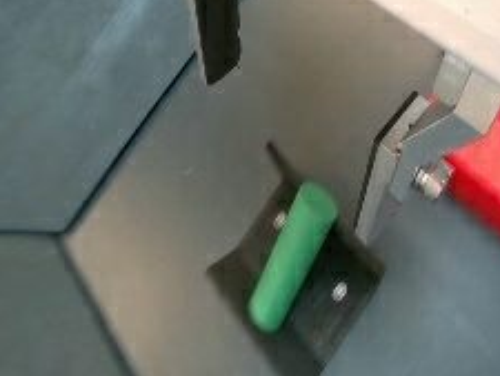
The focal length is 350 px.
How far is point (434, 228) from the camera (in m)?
0.312
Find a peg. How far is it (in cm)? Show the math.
Pixel: (290, 259)
Endpoints: (273, 248), (309, 266)
Apparent size = sqrt((309 - 273)^2 + (266 - 248)^2) = 40 px
True size ≈ 3.0 cm
Depth = focal length * true size / apparent size = 350 * 3.0 / 40 = 26.2 cm
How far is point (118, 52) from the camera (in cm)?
38.8
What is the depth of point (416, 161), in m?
0.105
